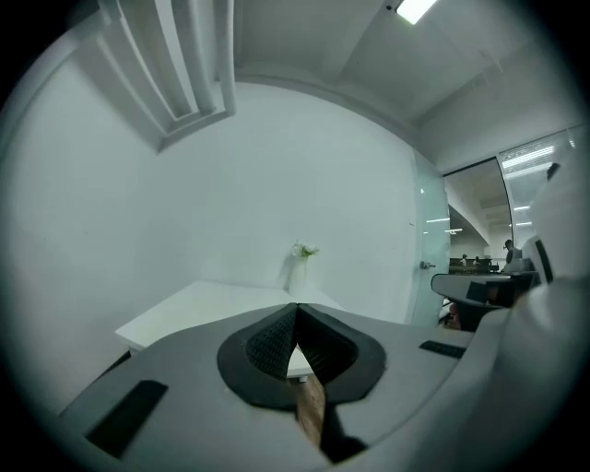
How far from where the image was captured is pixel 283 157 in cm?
92.5

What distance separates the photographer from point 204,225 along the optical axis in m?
0.772

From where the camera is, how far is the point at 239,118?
876mm

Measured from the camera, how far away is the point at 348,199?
101.2cm

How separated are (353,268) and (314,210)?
515 mm

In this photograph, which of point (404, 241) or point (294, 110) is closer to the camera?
point (294, 110)

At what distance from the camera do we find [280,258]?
33.98 inches

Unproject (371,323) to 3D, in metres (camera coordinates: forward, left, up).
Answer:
(0.071, -0.046, -0.055)

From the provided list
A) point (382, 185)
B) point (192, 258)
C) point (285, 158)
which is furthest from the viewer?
point (382, 185)

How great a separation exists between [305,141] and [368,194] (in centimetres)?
66.8

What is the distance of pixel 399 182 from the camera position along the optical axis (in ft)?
3.902

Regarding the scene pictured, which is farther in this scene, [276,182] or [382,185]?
[382,185]

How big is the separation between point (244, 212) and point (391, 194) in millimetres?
1275

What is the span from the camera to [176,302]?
405 mm

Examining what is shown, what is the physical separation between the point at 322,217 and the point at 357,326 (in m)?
0.909

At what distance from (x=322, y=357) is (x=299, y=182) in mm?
967

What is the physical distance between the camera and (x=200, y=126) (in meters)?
0.803

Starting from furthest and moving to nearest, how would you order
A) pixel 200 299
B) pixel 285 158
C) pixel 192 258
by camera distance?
pixel 285 158 → pixel 192 258 → pixel 200 299

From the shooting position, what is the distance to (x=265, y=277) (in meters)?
0.832

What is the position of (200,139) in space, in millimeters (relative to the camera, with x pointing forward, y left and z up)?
(799, 723, 715)

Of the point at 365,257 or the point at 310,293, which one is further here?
the point at 365,257

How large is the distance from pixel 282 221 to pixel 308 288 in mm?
470

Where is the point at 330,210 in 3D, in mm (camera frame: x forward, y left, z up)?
(968, -241, 172)
